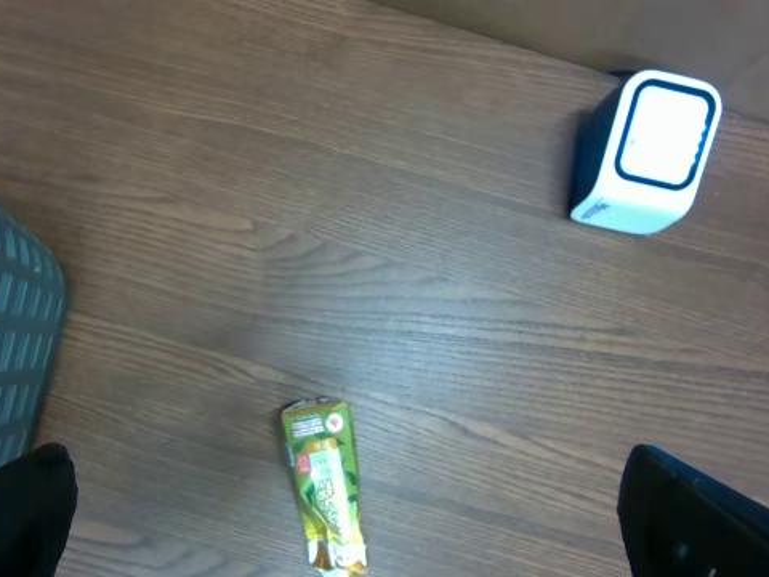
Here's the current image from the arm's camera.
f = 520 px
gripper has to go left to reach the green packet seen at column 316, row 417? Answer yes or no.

Yes.

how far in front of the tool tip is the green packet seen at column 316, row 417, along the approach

10.2 inches.

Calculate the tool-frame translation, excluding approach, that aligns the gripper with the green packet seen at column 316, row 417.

Left by 0.7 inches, down by 8.0 inches.

